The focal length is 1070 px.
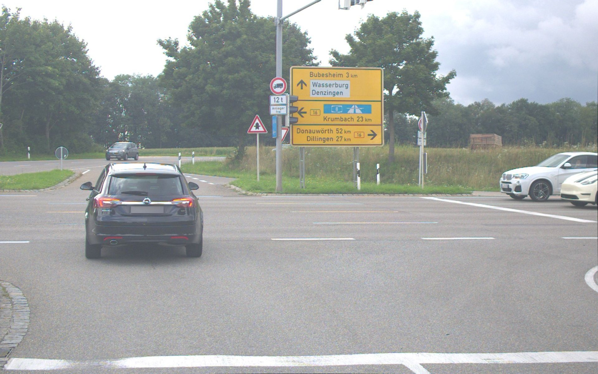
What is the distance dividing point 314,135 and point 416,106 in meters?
17.3

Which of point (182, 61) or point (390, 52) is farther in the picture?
point (182, 61)

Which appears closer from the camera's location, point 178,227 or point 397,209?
point 178,227

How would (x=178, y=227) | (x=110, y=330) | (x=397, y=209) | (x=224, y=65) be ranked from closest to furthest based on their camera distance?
(x=110, y=330), (x=178, y=227), (x=397, y=209), (x=224, y=65)

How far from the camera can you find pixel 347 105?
38003 millimetres

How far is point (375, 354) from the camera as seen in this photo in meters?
8.98

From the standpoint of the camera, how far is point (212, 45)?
218ft

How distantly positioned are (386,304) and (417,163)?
4327 centimetres

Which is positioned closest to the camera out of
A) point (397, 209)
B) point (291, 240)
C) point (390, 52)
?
point (291, 240)

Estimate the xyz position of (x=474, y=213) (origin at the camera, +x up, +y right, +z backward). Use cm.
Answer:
(-80, 470, -2827)

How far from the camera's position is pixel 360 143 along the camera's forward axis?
38.2 metres

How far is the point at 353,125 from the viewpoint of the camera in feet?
125

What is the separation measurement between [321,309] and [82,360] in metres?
3.64

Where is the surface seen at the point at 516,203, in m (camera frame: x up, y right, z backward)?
(-0.62, 6.78, -32.99)

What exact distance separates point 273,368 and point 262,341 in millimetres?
1281

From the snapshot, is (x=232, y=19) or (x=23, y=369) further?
(x=232, y=19)

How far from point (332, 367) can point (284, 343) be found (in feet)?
3.20

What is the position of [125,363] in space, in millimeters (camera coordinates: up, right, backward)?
(-1432, -1372, -8527)

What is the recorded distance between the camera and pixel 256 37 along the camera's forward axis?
65580mm

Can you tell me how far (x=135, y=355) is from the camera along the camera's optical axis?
29.0ft

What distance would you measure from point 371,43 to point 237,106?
44.9 feet

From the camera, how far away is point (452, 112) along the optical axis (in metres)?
55.2

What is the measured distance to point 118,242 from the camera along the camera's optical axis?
15.5 meters
